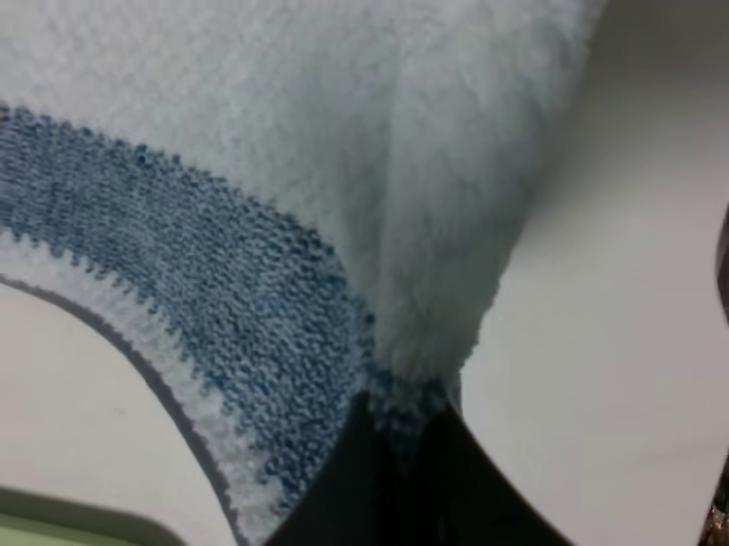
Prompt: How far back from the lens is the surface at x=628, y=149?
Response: 20.9 centimeters

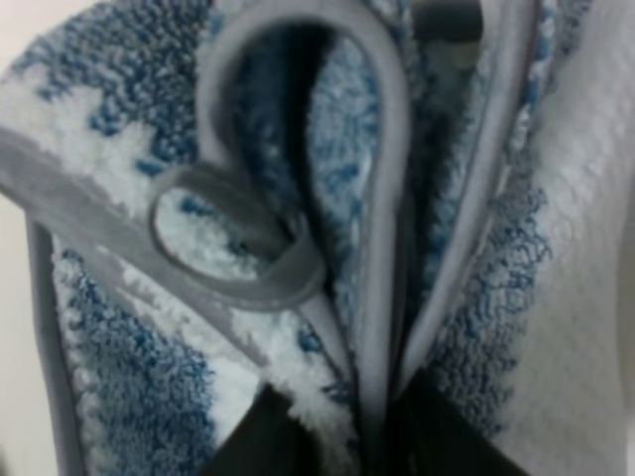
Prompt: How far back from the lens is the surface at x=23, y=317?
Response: 23.7 centimeters

